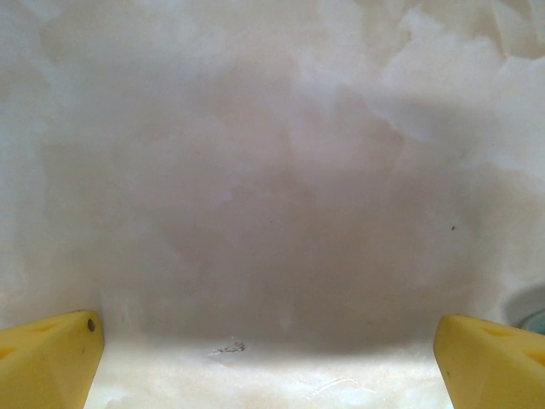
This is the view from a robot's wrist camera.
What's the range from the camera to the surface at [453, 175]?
Roughly 3.7 inches from the viewpoint.
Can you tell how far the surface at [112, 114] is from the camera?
The surface at [112, 114] sits about 3.3 inches away.
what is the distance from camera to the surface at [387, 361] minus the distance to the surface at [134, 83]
About 0.8 inches further away.
